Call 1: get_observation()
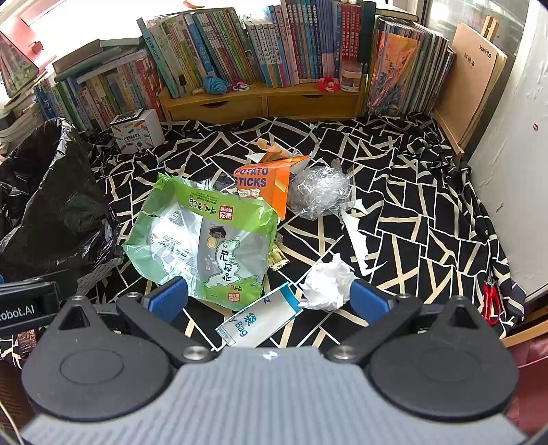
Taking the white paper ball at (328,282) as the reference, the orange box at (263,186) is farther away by 7 centimeters.
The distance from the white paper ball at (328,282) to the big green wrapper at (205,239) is 17 centimeters.
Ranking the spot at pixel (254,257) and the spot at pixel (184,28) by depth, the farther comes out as the spot at pixel (184,28).
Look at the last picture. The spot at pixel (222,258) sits 33 centimeters from the camera.
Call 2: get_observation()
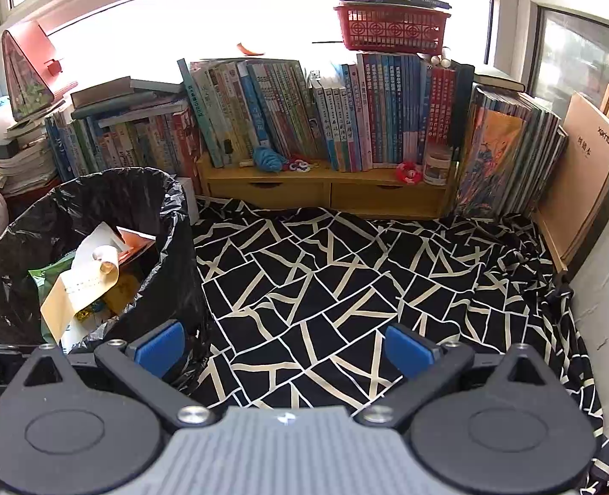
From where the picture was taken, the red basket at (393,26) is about 44 centimeters away.
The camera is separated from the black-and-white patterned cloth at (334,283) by 51 centimeters.
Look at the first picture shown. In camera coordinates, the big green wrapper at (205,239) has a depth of 33 centimeters.
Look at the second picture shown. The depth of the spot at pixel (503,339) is 41 centimeters.
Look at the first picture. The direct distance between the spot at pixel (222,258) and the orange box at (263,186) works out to 14 centimeters.
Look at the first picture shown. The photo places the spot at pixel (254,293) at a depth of 34 centimeters.
